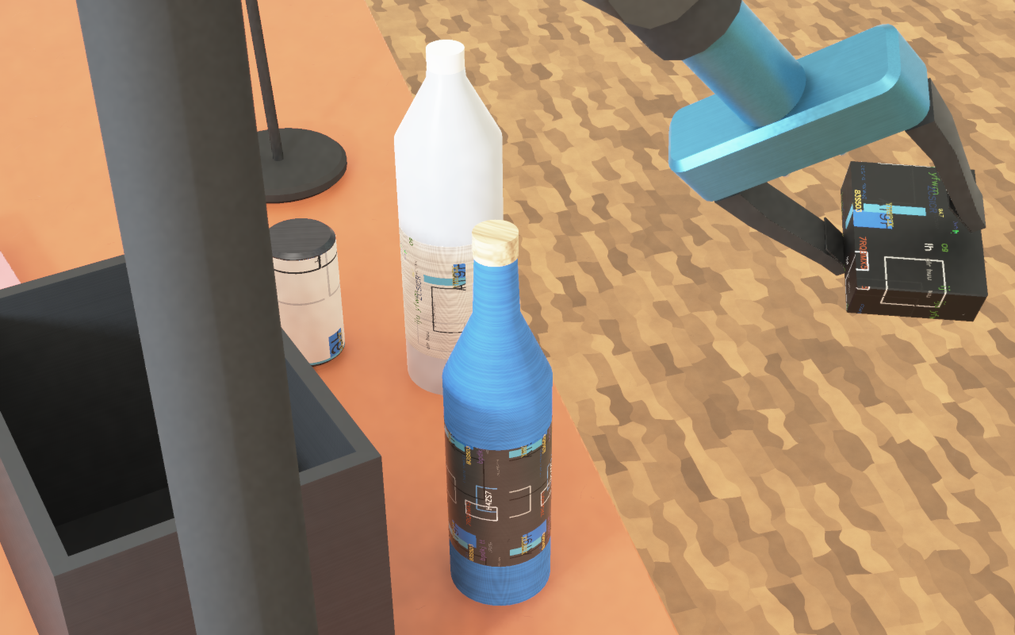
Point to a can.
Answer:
(308, 287)

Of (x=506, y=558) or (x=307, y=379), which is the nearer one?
(x=307, y=379)

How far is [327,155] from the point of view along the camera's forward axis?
1611 mm

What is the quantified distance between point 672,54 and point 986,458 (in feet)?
7.03

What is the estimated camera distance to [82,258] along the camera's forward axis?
1.48m

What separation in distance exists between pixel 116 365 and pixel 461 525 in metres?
0.29

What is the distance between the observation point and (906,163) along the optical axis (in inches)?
139.67

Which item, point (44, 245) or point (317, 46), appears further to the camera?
point (317, 46)

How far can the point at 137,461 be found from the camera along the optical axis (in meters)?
1.16

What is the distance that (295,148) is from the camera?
1.63 meters

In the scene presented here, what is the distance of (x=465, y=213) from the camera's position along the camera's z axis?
3.889ft

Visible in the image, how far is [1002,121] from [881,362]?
113.1cm

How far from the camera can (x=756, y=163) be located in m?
0.78

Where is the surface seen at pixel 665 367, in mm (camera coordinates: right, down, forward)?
(311, 98, 2890)

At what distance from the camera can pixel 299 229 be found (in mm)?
1288

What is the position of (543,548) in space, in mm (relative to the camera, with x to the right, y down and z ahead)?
(26, 169, 1076)

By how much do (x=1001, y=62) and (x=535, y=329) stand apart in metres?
1.78

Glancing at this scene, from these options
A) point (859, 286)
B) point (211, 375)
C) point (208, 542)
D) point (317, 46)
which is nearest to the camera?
point (211, 375)
